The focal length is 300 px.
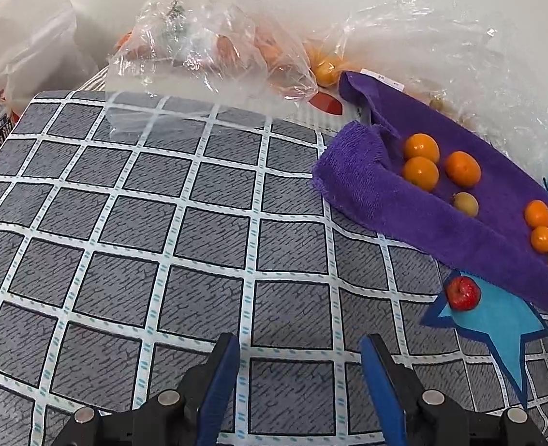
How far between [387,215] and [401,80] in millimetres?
263

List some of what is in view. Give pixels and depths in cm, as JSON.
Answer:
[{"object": "grey checked bedspread", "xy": [122, 229], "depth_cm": 14.3}]

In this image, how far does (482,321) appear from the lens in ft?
0.529

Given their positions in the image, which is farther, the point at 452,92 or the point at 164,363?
the point at 452,92

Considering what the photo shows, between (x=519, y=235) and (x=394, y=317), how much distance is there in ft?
0.751

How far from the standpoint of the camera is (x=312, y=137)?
0.758 ft

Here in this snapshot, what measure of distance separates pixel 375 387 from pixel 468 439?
0.135 ft

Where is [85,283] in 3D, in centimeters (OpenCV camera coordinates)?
(-9.0, 2.5, 11.9)

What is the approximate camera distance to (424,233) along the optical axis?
177 millimetres

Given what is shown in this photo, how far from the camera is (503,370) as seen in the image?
0.137 metres

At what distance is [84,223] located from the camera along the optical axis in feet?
0.459

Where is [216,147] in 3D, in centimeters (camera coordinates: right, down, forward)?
(-4.0, -5.2, 20.0)

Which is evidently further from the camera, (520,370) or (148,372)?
(520,370)

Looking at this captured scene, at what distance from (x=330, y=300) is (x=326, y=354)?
0.028 meters

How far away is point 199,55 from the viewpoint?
23.1 centimetres

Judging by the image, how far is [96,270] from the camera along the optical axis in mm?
125

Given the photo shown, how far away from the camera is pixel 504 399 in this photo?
0.121 meters

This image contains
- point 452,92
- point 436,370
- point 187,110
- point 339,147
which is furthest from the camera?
point 452,92
